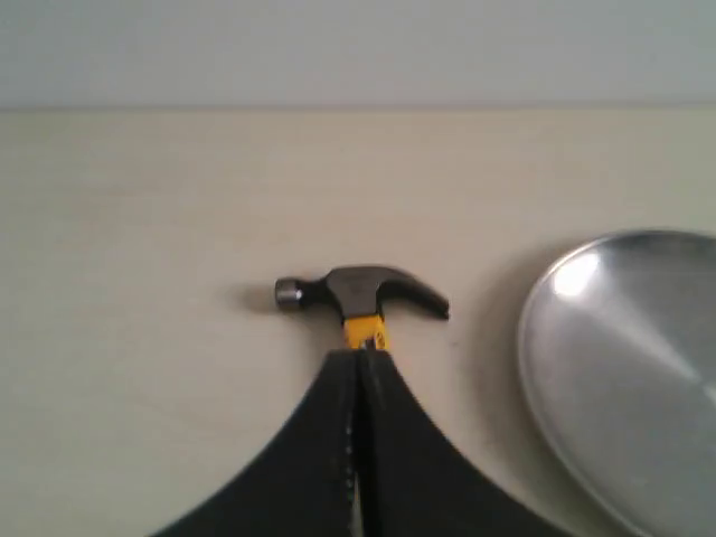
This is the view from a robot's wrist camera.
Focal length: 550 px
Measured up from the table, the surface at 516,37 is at 62 mm.
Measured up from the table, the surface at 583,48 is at 51 mm.
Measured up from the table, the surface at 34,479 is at 0 mm.
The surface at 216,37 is 69 mm above the table.
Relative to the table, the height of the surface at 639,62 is 37 mm.
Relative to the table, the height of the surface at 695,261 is 15 mm.
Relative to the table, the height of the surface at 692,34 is 61 mm.
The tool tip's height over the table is 193 mm.
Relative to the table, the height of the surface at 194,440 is 0 mm.
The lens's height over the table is 306 mm.
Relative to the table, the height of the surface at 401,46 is 58 mm.
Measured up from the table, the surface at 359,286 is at 23 mm.
